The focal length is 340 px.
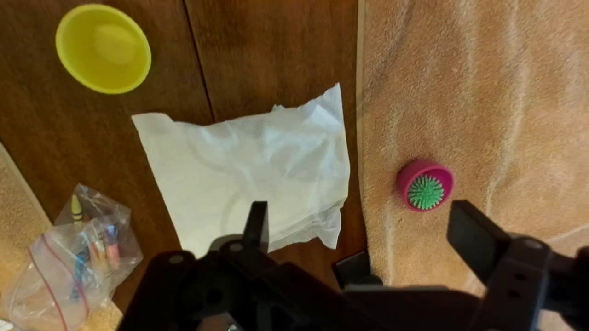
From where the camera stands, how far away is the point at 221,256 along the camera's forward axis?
11.1cm

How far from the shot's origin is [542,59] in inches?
14.39

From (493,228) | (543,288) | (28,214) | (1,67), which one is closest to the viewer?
(543,288)

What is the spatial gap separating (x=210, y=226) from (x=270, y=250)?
3.24 inches

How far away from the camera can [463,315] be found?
86 millimetres

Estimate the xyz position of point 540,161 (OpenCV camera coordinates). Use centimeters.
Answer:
(32.2, -0.9, 44.7)

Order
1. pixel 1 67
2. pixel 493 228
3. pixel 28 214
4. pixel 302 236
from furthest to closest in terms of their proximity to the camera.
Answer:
pixel 302 236, pixel 28 214, pixel 1 67, pixel 493 228

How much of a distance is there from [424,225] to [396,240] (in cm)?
4.4

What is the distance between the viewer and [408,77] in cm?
34.4

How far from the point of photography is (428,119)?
1.229 ft

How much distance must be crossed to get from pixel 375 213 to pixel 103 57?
0.334 metres

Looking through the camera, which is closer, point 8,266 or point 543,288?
point 543,288

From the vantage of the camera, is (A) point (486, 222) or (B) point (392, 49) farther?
(B) point (392, 49)

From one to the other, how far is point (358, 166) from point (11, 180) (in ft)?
1.118

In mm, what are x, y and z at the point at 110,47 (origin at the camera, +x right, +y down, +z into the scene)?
(-151, -97, 273)

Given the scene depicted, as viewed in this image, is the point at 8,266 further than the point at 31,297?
Yes

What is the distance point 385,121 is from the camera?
36.4 centimetres

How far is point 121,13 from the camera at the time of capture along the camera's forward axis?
257mm

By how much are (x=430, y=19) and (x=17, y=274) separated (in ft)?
1.571

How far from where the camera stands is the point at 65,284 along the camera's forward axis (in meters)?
0.285

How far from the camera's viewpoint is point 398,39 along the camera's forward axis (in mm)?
321

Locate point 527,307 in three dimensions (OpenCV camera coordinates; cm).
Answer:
(5.4, 3.3, 7.9)

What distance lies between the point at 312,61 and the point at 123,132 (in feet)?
0.613
